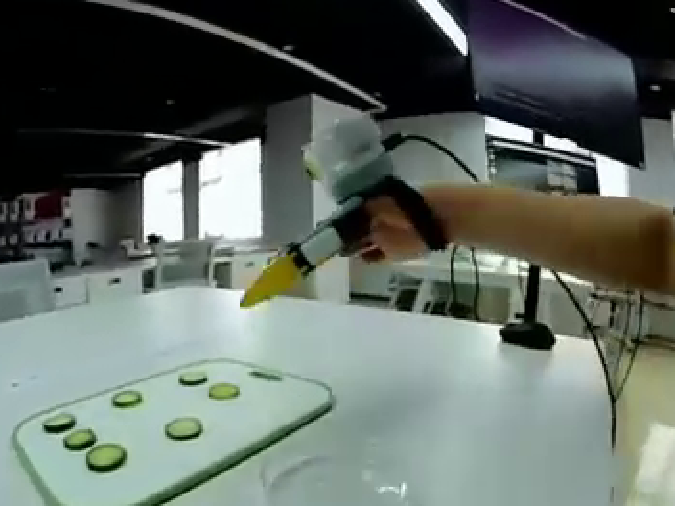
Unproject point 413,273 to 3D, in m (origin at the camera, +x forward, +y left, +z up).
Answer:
(2.339, -0.440, -0.109)

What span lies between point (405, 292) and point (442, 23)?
2.09m

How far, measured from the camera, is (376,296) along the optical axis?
17.485 feet

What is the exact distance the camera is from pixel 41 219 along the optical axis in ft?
15.65

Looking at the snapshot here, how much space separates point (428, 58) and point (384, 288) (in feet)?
9.63

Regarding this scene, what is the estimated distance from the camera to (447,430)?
1.054 ft

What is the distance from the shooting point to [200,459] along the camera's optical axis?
254mm

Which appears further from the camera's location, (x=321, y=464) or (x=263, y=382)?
(x=263, y=382)

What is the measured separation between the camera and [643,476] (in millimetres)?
1329

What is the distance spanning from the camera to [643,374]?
270.7cm

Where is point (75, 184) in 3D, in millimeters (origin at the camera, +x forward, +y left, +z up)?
(5361, 4006, 1279)

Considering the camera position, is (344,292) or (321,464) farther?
(344,292)

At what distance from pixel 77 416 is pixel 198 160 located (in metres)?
6.00

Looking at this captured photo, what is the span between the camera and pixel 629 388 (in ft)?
7.95

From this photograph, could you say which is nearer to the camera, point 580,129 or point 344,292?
point 580,129

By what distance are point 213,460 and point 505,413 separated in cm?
27.7

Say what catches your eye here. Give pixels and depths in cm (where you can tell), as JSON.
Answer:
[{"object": "clear petri dish", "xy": [342, 497]}, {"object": "cutting board", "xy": [263, 420], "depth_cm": 32.7}]

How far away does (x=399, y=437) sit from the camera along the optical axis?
0.31 meters
